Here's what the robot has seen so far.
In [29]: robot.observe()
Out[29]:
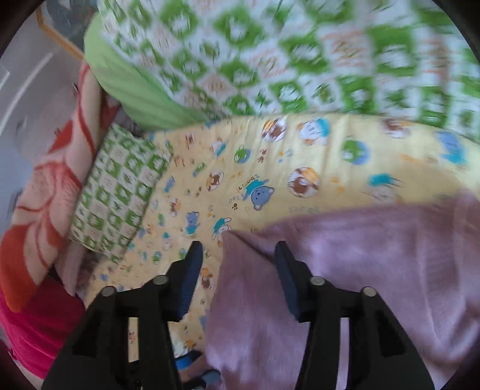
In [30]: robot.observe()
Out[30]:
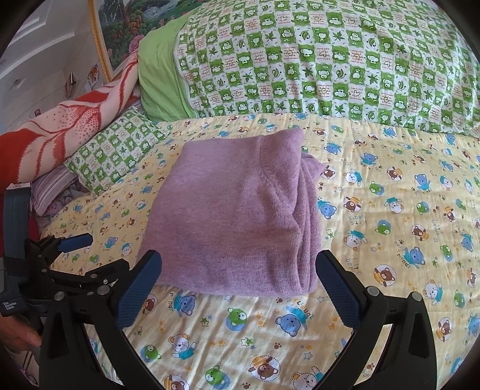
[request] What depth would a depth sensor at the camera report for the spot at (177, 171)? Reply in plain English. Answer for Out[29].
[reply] I'd say 32.5 cm.
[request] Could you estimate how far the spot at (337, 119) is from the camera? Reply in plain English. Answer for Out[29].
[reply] Looks like 15.2 cm.
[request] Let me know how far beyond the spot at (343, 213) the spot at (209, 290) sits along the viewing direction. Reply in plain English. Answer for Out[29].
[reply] The spot at (209, 290) is farther by 8.7 cm.
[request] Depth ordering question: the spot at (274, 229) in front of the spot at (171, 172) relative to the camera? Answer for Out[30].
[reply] Yes.
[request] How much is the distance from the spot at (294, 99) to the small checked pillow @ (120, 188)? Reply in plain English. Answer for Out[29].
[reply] It comes to 39.8 cm.
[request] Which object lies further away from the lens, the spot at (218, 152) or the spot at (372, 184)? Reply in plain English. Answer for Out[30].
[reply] The spot at (218, 152) is deeper.
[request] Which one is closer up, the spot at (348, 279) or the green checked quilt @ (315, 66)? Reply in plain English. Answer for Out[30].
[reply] It looks like the spot at (348, 279) is nearer.
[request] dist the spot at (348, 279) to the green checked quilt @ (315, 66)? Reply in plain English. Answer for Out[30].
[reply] My estimate is 44.4 cm.
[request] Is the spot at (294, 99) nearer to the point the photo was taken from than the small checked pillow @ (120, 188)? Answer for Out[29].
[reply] Yes.
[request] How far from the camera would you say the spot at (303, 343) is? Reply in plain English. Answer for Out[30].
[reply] Looks like 13.6 cm.
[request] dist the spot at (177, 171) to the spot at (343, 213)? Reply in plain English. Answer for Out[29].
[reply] Estimated: 28.5 cm.
